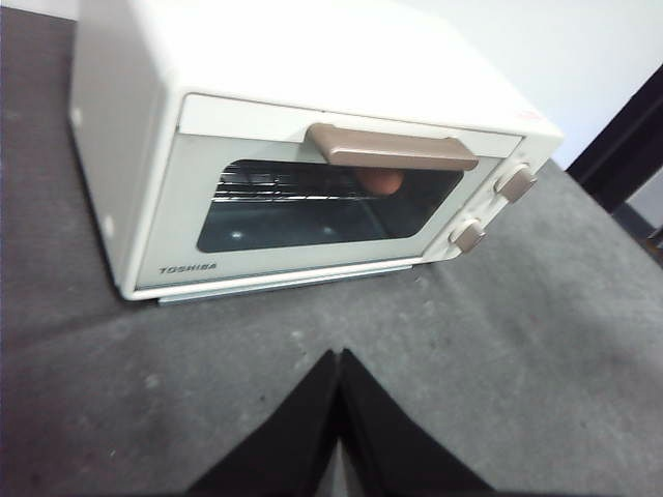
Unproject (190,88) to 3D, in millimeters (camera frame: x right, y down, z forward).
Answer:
(-71, -76, 223)

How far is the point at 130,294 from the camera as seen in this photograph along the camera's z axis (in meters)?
0.33

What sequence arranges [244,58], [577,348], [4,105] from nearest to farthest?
[244,58], [4,105], [577,348]

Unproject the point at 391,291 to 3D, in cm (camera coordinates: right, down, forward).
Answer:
(5.5, 4.5, 50.3)

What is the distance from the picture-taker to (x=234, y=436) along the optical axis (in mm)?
328

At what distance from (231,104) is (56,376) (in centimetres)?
21.1

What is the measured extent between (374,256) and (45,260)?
274mm

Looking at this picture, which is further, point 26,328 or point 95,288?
point 95,288

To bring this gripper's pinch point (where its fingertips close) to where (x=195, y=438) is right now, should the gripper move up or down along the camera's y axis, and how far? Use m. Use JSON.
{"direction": "down", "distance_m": 0.097}

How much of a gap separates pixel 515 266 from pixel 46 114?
1.913ft

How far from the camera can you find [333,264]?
0.43m

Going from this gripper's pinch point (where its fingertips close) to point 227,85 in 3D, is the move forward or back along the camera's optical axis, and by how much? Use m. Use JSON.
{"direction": "forward", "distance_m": 0.111}

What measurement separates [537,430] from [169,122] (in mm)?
430

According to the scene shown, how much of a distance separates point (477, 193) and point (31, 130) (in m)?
0.41

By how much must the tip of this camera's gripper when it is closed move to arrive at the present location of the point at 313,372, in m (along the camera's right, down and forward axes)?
(-0.007, -0.002, -0.017)

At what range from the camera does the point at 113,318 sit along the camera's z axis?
346 millimetres

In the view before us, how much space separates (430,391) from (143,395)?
0.808ft

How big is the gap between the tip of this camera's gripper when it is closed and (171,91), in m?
0.16

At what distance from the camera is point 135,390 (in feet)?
1.05

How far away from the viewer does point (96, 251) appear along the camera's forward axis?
378 millimetres

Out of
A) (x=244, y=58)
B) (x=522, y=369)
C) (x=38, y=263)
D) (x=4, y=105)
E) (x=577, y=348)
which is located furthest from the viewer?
(x=577, y=348)

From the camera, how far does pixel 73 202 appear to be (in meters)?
0.40

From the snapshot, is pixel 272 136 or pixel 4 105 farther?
pixel 4 105

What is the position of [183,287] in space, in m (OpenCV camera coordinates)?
(-0.116, 0.029, 0.352)

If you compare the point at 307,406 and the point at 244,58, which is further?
the point at 244,58

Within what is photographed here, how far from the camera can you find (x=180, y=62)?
0.23 m

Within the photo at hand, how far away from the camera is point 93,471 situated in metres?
0.28
